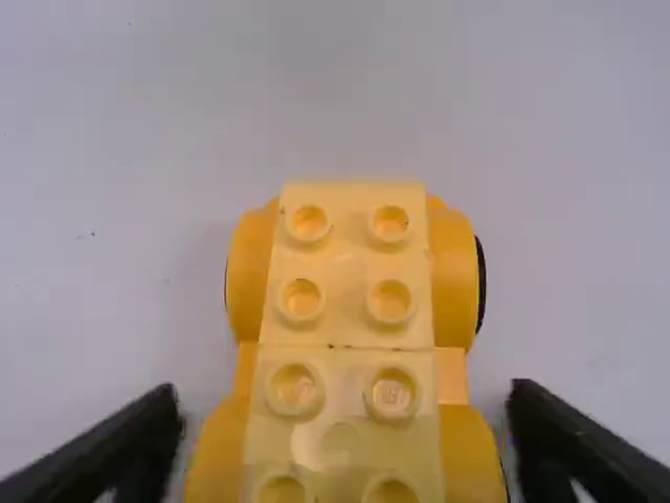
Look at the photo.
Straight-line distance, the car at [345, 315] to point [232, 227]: 7.3 centimeters.
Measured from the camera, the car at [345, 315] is 7.3 centimeters away.
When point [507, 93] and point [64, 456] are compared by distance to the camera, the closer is point [64, 456].
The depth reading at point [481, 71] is 16.4 centimeters.
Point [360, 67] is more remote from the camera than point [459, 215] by 7.5 centimeters.
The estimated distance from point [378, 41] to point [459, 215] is 11.8 centimeters.
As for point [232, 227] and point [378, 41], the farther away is point [378, 41].
